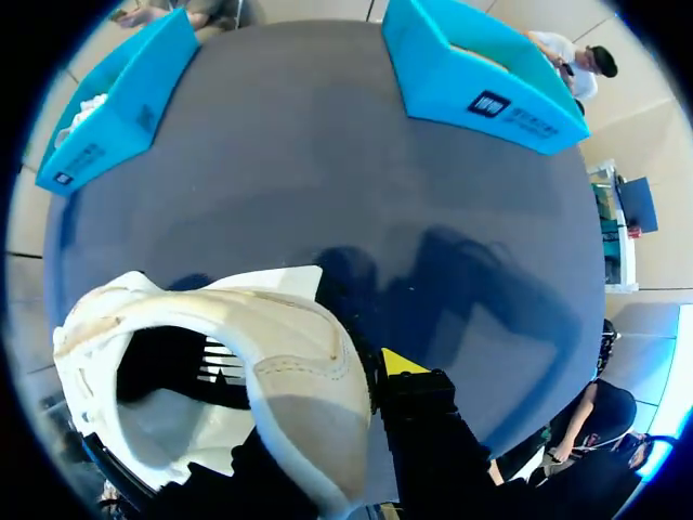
Query: Range to the spot at pixel (317, 244)?
A: 24.8 cm B: 79.7 cm C: 44.4 cm
Result: A
Query: depth from camera for the spot at pixel (361, 114)
A: 26.5 cm B: 12.4 cm C: 120.2 cm D: 56.4 cm
Result: A
Query: Is the spot at pixel (479, 137) nearer to the camera than the spot at pixel (244, 196), or the other way round?
A: the spot at pixel (479, 137) B: the spot at pixel (244, 196)
Result: B
Query: Say which is more distant from the camera: the spot at pixel (535, 350) or the spot at pixel (204, 272).
A: the spot at pixel (535, 350) B: the spot at pixel (204, 272)
Result: A
Query: The spot at pixel (266, 215) — depth?
A: 47.8 cm B: 23.8 cm
Result: B
Query: So how far is the spot at pixel (317, 244) from the spot at pixel (479, 137)?
A: 31.7 cm B: 6.7 cm C: 3.1 cm D: 14.6 cm
Result: A
Query: Distance between the spot at pixel (535, 350) and the spot at pixel (266, 215) please
A: 30.2 cm B: 19.1 cm C: 48.0 cm D: 12.0 cm
Result: C
